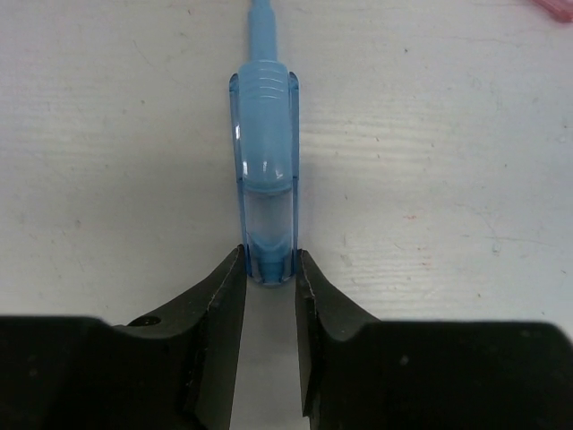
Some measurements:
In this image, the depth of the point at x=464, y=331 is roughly 3.4 cm.
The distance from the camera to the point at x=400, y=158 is 14.6 cm.
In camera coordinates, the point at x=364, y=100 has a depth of 14.4 cm.
